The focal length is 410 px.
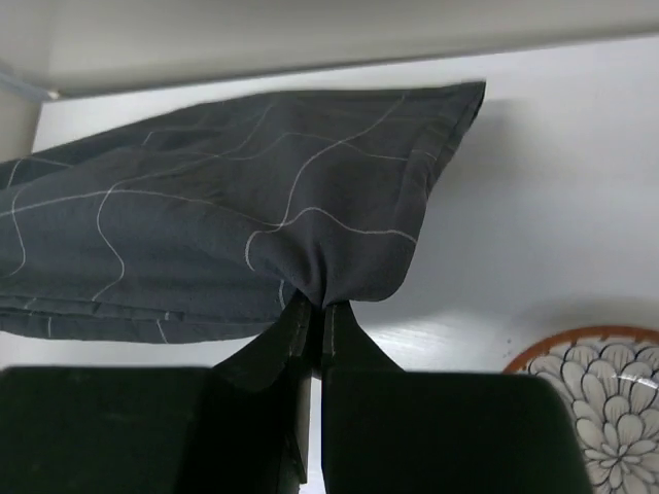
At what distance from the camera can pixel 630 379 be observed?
1.046 feet

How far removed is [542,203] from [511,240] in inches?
1.69

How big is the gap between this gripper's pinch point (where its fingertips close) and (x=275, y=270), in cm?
2.0

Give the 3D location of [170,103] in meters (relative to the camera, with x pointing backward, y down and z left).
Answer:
(-0.584, -0.205, 0.245)

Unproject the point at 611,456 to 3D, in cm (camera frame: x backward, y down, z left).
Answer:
(-31.6, 16.8, -21.5)

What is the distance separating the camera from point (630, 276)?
330 mm

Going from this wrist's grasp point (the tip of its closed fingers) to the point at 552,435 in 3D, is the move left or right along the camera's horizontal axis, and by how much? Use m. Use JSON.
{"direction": "right", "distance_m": 0.022}

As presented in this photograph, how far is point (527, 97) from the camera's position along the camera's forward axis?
1.268 feet

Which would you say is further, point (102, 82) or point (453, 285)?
point (102, 82)

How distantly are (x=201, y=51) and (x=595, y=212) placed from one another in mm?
467

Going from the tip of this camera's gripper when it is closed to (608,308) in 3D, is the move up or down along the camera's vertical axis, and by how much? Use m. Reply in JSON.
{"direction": "down", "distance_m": 0.034}

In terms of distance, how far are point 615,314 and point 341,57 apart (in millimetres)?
381

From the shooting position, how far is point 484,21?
0.37m

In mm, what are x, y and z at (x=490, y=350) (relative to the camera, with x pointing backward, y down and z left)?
(-363, 96, -137)

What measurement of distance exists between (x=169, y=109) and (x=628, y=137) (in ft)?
1.83

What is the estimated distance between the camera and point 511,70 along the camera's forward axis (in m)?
0.40

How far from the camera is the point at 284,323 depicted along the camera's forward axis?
0.10 m

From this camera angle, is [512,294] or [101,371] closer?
[101,371]

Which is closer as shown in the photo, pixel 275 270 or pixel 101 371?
pixel 101 371

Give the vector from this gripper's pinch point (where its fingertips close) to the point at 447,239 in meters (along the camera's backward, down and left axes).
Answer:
(-0.244, -0.024, -0.112)

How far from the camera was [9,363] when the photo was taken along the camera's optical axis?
63.7 centimetres

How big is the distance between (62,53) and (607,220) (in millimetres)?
680

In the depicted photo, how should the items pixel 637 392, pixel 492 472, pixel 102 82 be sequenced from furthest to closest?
1. pixel 102 82
2. pixel 637 392
3. pixel 492 472

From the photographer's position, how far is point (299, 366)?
80 mm

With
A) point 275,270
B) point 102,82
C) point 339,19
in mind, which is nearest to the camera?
point 275,270

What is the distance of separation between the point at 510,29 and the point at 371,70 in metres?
0.15

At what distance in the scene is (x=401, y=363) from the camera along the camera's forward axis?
39.2 cm
